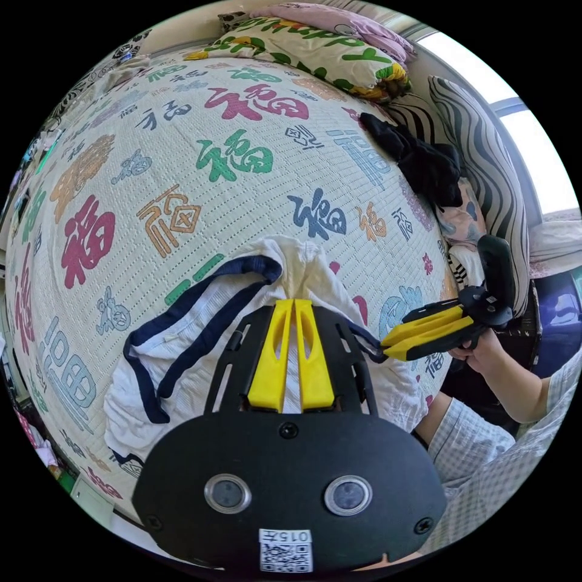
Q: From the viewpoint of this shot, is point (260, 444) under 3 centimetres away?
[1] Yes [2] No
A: [2] No
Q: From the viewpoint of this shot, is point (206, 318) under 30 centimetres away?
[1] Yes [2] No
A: [1] Yes
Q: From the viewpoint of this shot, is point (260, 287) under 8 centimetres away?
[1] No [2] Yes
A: [1] No
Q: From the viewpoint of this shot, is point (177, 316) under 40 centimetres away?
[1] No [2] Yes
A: [2] Yes
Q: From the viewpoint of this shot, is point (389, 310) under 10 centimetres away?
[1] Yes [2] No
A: [2] No
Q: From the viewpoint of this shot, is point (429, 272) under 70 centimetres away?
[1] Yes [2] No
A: [1] Yes
